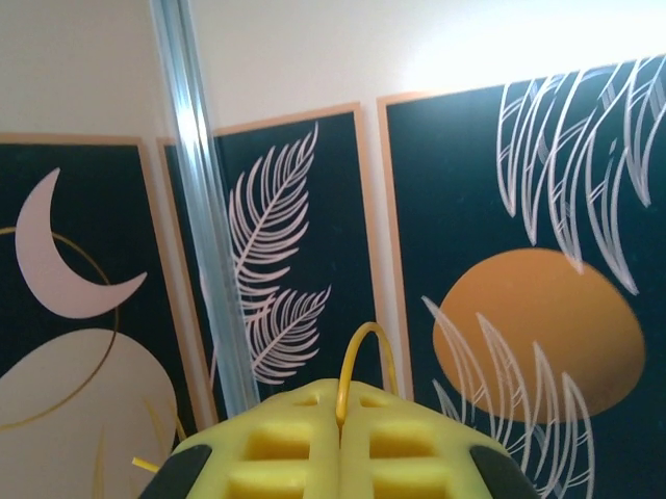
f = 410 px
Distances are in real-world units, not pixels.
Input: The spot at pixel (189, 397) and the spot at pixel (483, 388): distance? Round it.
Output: 40 centimeters
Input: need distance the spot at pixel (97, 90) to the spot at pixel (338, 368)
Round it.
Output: 48 centimeters
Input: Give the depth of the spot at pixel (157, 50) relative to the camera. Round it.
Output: 55 centimeters
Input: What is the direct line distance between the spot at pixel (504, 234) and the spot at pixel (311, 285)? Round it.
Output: 27 centimeters
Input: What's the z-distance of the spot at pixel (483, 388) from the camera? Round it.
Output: 53 centimeters
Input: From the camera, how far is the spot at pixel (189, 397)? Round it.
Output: 59 centimeters
